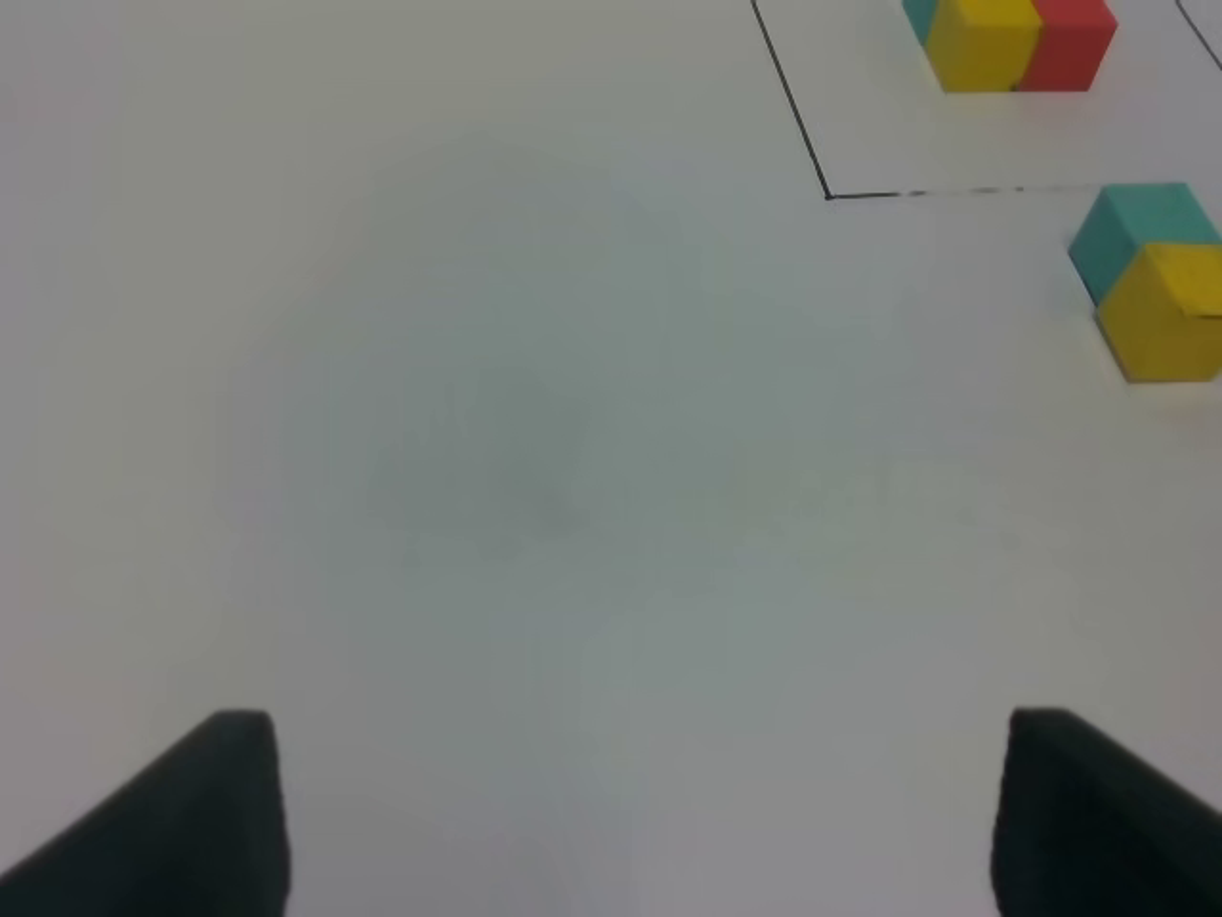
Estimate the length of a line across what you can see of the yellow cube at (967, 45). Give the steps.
True size ≈ 5.3 cm
Opposite edges: (927, 45), (1035, 45)
Size in pixels = 1035 - 927 = 108 px
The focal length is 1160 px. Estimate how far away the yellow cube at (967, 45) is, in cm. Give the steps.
Distance = focal length * true size / size in pixels = 1160 * 5.3 / 108 = 56.9 cm
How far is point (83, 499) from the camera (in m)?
0.402
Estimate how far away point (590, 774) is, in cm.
35.5
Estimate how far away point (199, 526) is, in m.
0.399
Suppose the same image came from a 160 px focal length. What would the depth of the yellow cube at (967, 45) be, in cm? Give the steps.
Distance = focal length * true size / size in pixels = 160 * 5.3 / 108 = 7.9 cm
